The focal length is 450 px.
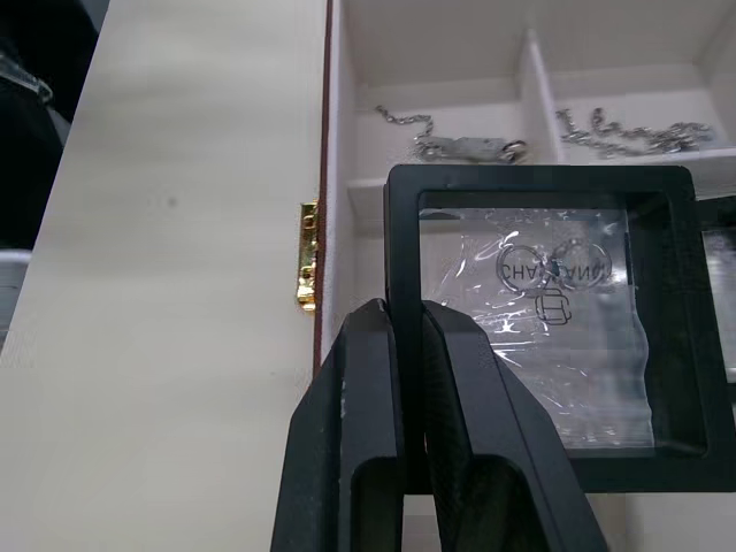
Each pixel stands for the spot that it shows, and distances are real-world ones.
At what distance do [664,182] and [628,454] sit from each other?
61 millimetres

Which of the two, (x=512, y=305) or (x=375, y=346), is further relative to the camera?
(x=512, y=305)

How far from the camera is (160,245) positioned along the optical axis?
209 millimetres

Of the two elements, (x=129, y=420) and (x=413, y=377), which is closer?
(x=413, y=377)

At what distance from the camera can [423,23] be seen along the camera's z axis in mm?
183

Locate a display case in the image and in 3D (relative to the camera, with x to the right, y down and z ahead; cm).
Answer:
(550,345), at (4.3, 1.7, 10.5)

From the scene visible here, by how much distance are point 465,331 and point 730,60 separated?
0.670 feet

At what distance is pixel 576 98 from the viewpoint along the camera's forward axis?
20.9cm

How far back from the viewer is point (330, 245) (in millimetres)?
136

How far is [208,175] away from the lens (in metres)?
0.220

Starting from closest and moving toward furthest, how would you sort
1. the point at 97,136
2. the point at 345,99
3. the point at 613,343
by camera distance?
the point at 613,343 < the point at 345,99 < the point at 97,136

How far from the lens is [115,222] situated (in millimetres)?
217

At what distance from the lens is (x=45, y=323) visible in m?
0.202

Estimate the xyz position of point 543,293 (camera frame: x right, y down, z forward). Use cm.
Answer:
(4.3, 0.5, 10.7)

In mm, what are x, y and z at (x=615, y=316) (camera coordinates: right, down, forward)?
(59, 10, 106)

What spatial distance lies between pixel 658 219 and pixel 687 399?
0.133 ft

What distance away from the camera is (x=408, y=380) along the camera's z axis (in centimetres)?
8.9

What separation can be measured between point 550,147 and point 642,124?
0.064 metres
